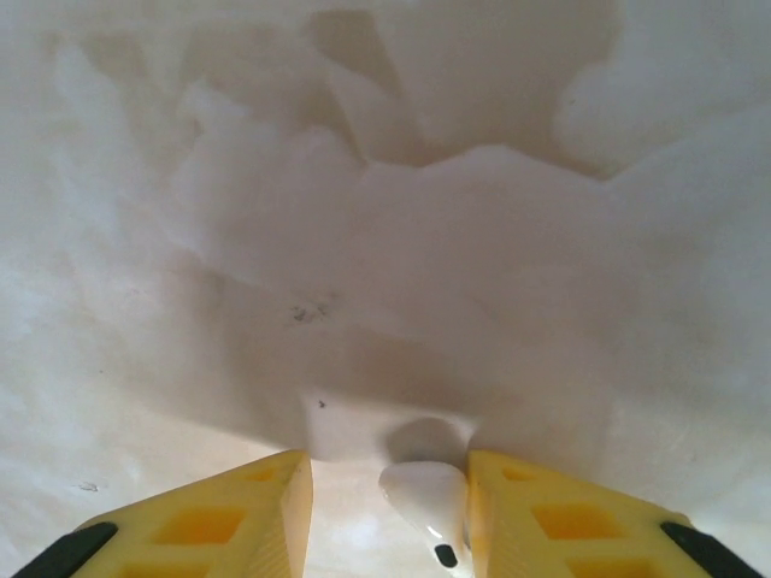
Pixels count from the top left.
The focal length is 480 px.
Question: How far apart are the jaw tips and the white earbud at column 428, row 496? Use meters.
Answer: 0.009 m

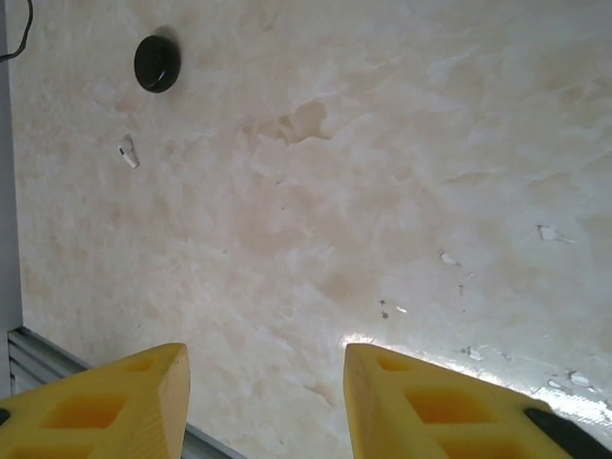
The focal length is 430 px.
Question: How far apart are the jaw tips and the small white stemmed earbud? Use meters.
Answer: 0.366 m

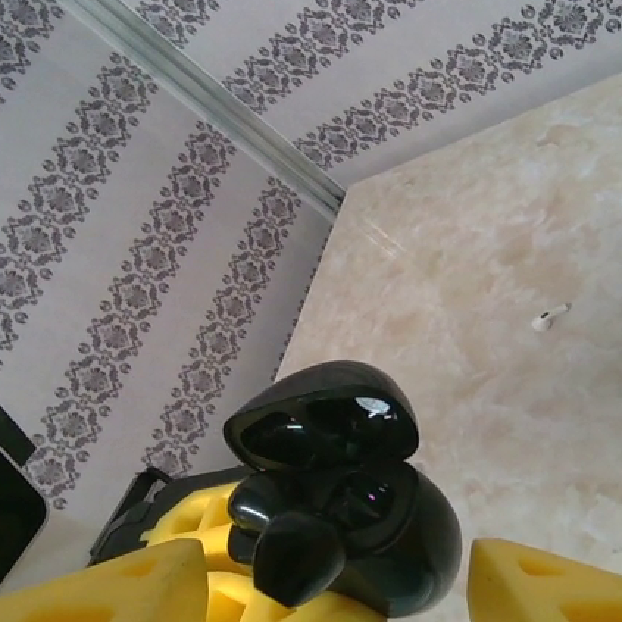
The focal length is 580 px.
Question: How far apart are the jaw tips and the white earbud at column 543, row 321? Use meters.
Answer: 0.446 m

